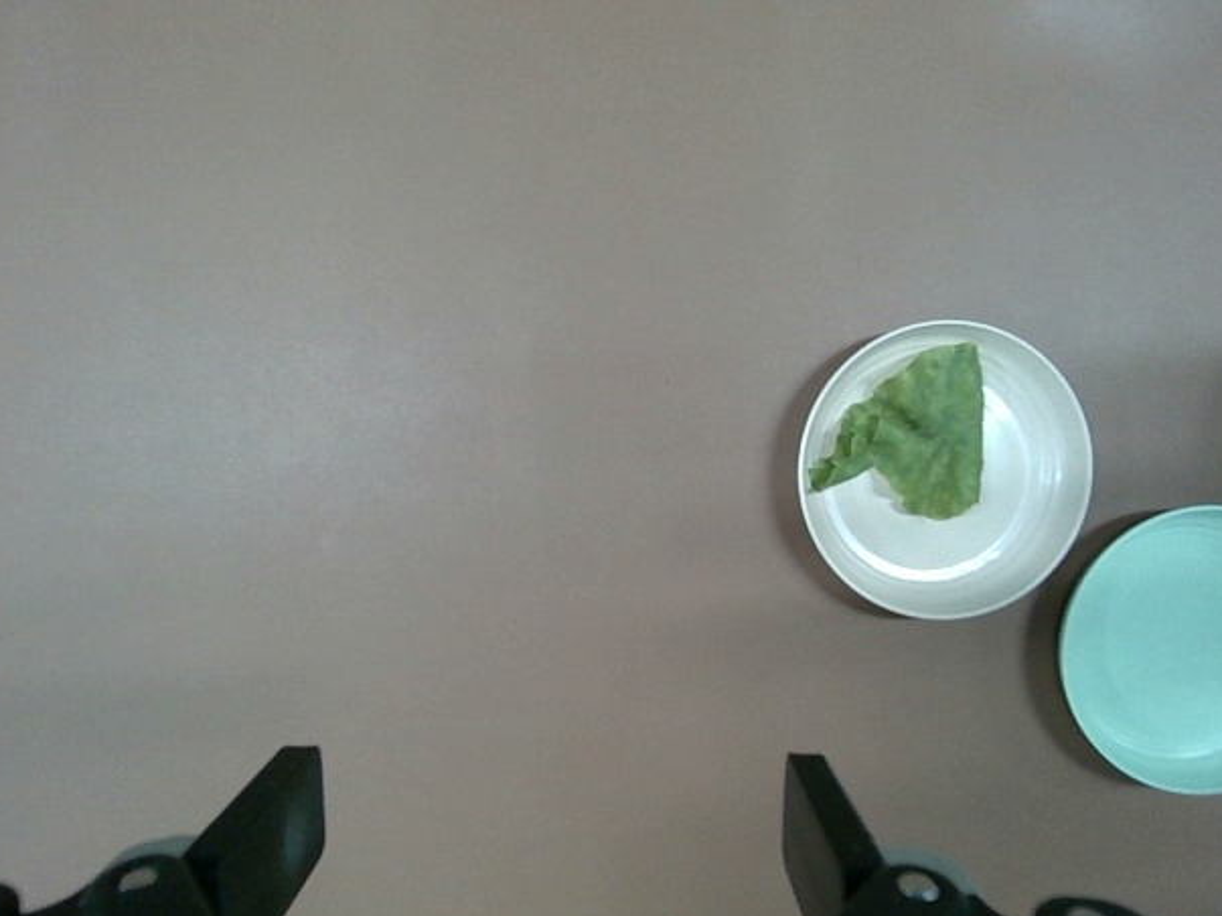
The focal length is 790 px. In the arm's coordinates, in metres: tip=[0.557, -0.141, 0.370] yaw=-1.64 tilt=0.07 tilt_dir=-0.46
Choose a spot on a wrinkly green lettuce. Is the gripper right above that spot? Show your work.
Wrinkly green lettuce: at (919, 426)
Spot straight below the gripper: (575, 576)
Gap right in the picture ~ 0.230 m
Gap up in the picture ~ 0.096 m
Picture right, in the arm's axes = (cos(yaw), sin(yaw)) = (cos(-1.64), sin(-1.64)) = (-0.069, -0.998)
Picture up, in the arm's axes = (-sin(yaw), cos(yaw)) = (0.998, -0.069)
Move = gap right * picture right + gap up * picture up = 0.230 * (-0.069, -0.998) + 0.096 * (0.998, -0.069) = (0.080, -0.236) m
Target = tip + move = (0.557, -0.141) + (0.080, -0.236) = (0.637, -0.377) m
Distance to move = sqrt(0.080**2 + (-0.236)**2) = 0.249 m
Lined up (within 0.02 m)? 0.249 >= 0.02, so no
